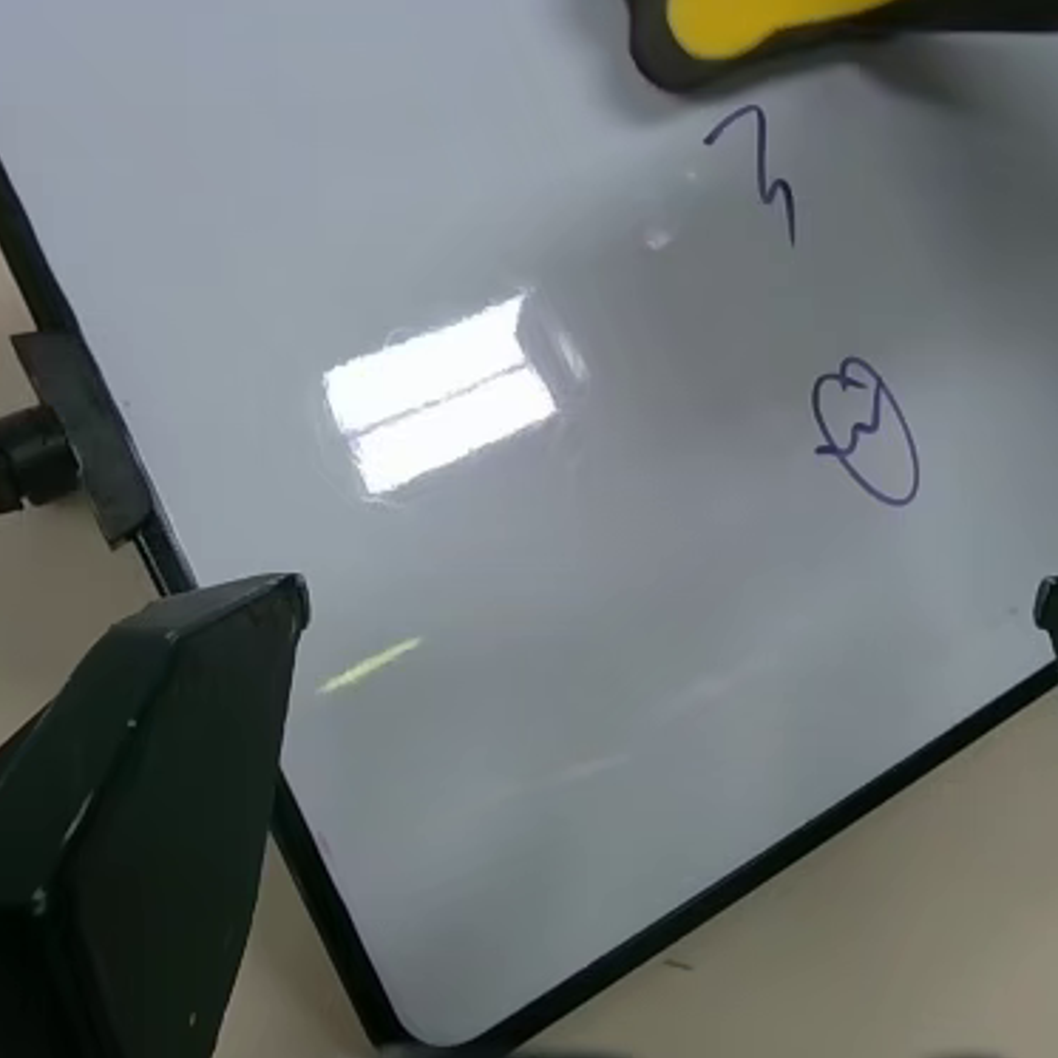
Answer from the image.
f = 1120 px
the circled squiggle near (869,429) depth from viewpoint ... 0.212 m
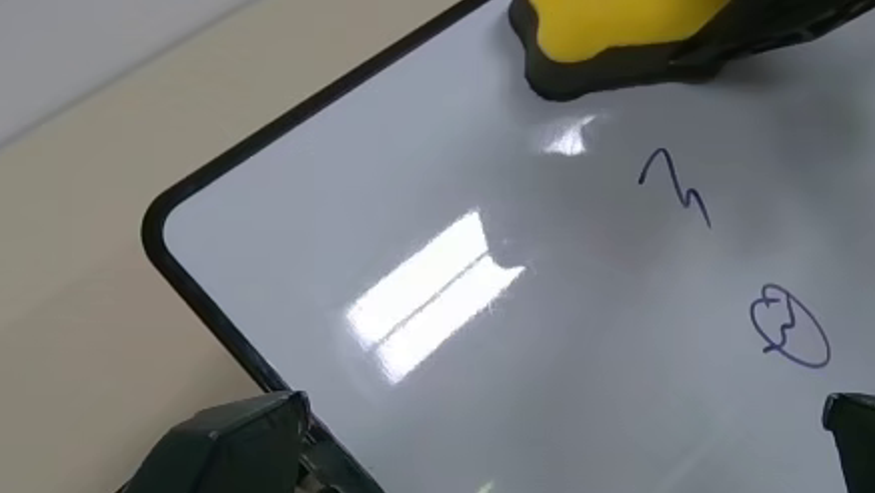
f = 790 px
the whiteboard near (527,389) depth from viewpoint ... 0.207 m
